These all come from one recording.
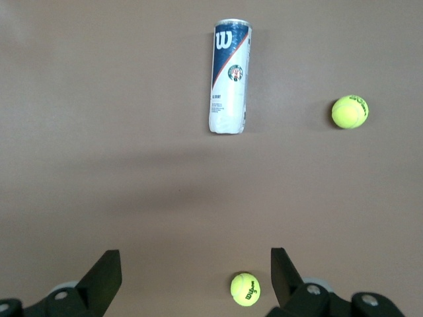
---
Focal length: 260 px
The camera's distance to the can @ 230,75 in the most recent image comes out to 49.5 centimeters.
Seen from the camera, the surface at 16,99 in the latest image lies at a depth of 57.5 centimeters.
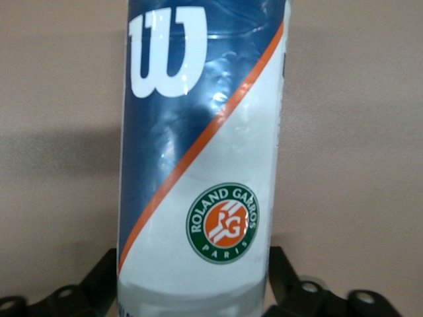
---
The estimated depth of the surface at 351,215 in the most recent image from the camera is 17.0 centimeters.
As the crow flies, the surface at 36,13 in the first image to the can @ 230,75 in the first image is 44.1 centimeters.
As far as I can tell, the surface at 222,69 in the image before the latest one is 49.6 centimeters from the camera.
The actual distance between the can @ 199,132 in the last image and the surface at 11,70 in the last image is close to 12.8 centimeters.
